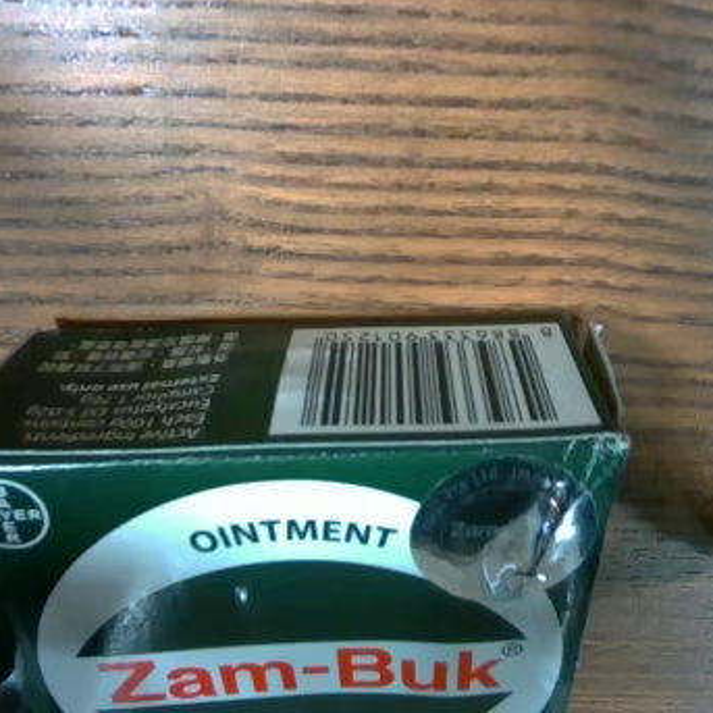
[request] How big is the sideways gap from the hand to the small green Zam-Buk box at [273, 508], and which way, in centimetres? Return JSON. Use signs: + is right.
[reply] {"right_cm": -1.4}
